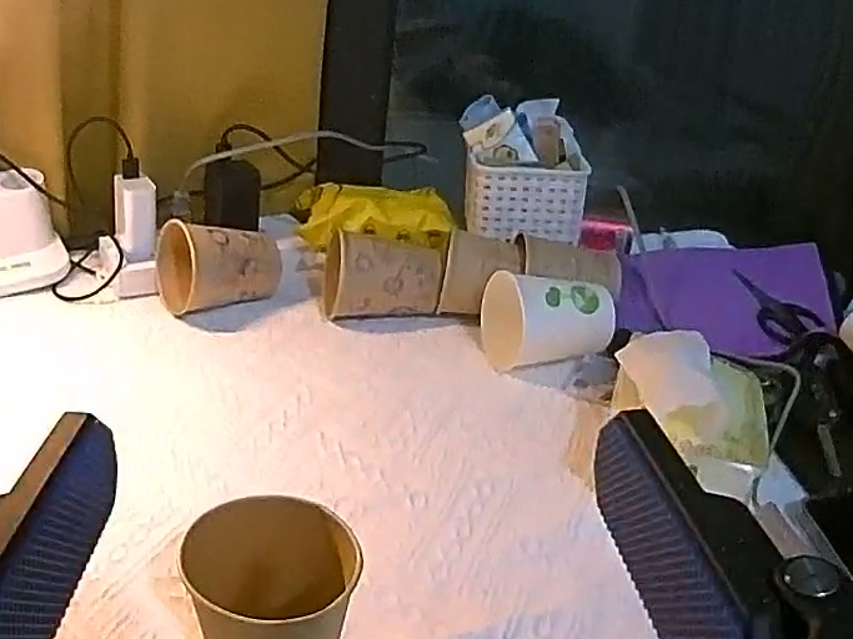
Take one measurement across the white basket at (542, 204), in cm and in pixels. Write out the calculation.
Real size ≈ 10.3 cm
Opposite edges: (464, 194), (585, 207)
Size in pixels = sqrt((585 - 464)^2 + (207 - 194)^2) = 122 px
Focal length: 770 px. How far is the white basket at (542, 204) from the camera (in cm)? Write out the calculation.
Depth = focal length * real size / size in pixels = 770 * 10.3 / 122 = 65.0 cm
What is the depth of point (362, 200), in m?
0.662
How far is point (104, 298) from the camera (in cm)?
60.1
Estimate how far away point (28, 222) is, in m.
0.623
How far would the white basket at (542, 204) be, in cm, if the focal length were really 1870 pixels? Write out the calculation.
Depth = focal length * real size / size in pixels = 1870 * 10.3 / 122 = 157.9 cm
